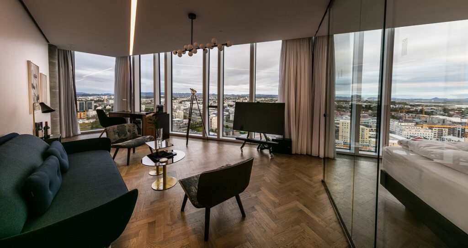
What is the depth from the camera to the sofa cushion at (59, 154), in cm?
214.8
